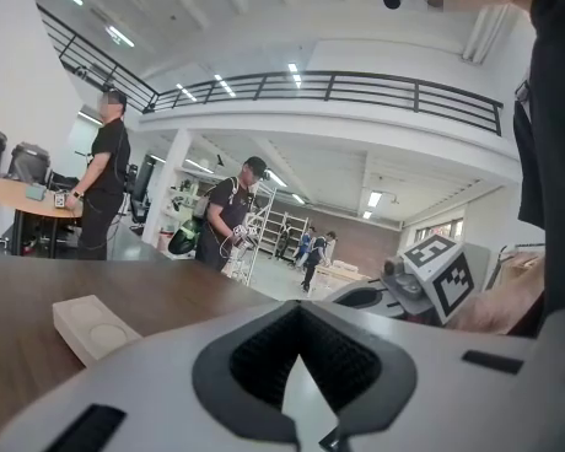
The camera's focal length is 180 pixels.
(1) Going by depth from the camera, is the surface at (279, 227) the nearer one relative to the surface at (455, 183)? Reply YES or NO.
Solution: NO.
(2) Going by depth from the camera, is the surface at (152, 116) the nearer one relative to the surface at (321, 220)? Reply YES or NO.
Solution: YES.
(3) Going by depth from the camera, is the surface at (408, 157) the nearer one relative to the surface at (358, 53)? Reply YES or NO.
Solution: YES.
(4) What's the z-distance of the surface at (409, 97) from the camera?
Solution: 1.83 metres.
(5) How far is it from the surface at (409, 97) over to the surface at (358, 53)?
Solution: 1.38 metres.
